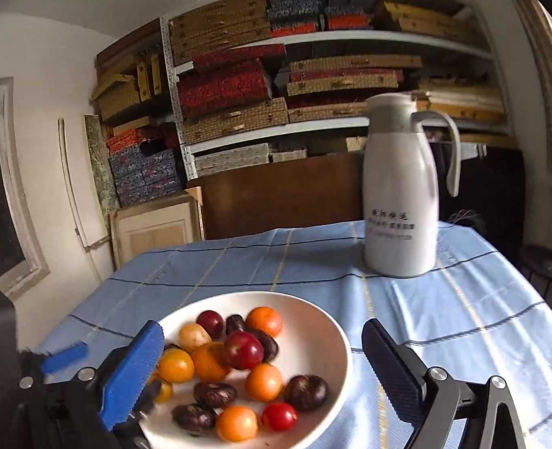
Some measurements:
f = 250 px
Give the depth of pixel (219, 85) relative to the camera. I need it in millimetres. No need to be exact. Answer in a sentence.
From the lens, pixel (219, 85) is about 1015 millimeters away.
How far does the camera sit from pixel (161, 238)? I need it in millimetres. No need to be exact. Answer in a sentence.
In this image, the depth of pixel (161, 238) is roughly 1276 millimeters.
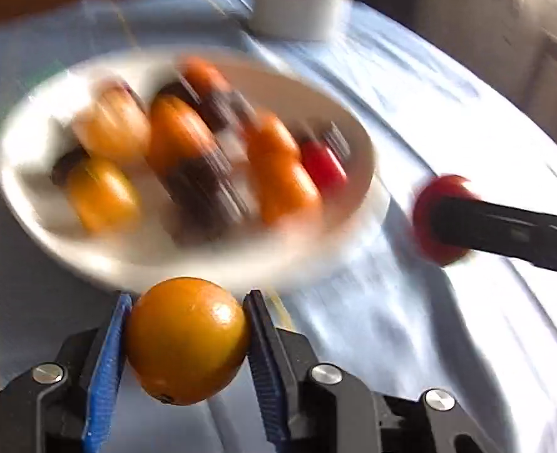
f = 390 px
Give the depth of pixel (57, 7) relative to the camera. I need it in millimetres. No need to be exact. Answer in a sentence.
From the lens, pixel (57, 7) is about 867 millimeters away.
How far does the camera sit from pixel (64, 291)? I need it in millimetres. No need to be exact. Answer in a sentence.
In this image, the depth of pixel (64, 291) is roughly 184 millimeters.
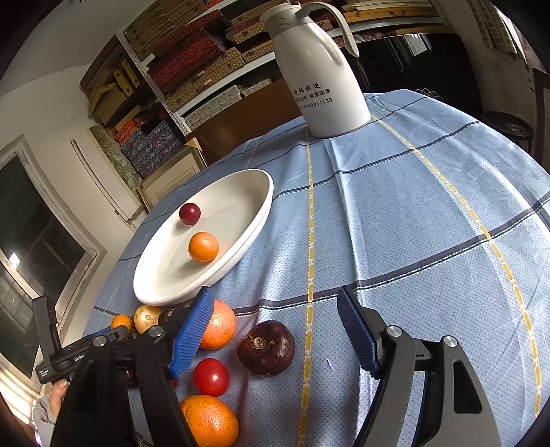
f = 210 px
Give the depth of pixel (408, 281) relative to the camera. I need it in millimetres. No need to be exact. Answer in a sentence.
From the lens, pixel (408, 281) is about 127 millimeters away.
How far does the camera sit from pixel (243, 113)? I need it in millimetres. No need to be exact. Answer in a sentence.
In this image, the depth of pixel (243, 113) is roughly 1075 millimeters.
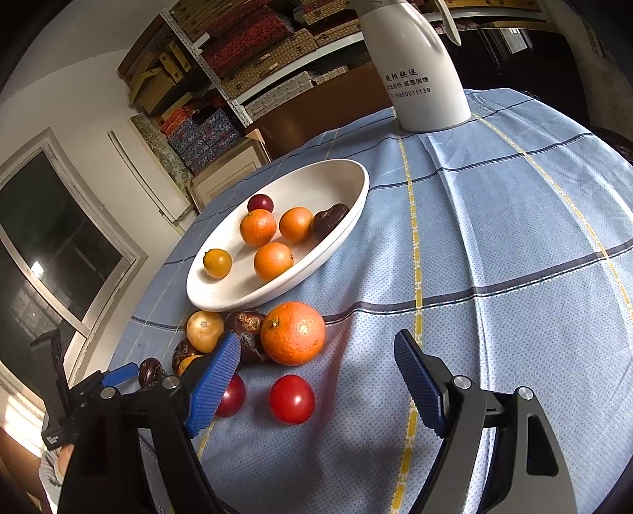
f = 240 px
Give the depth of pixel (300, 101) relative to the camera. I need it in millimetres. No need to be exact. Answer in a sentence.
From the lens, pixel (300, 101) is about 1011 millimeters away.
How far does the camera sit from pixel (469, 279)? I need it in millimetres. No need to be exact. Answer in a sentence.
In this image, the depth of pixel (469, 279) is roughly 142 millimeters.
